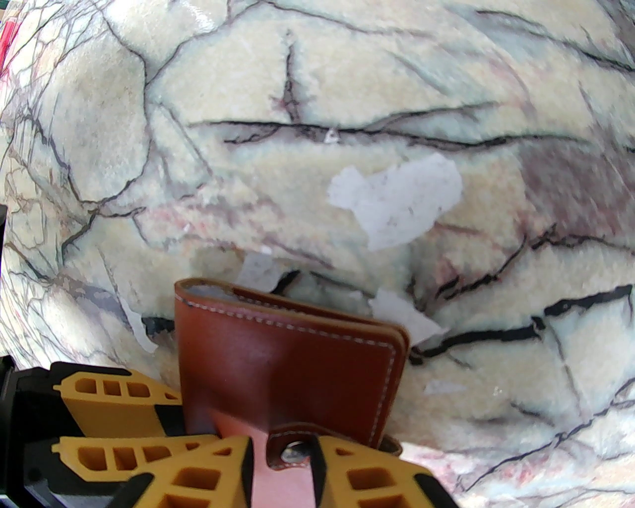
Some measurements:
Operator: What's the depth to the surface at (341, 87), in millimetres? A rough figure will do.
Robot: 84
Operator: Which is farther from the spot the photo was taken from, the surface at (451, 252) or the surface at (134, 339)?
Robot: surface at (134, 339)
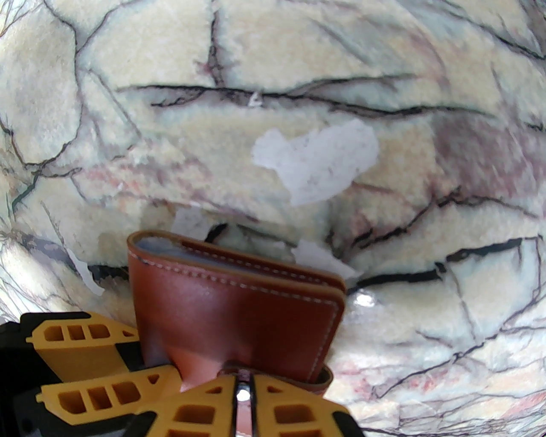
Operator: What's the depth to the surface at (364, 32), in millimetres? A rough figure will do.
Robot: 61
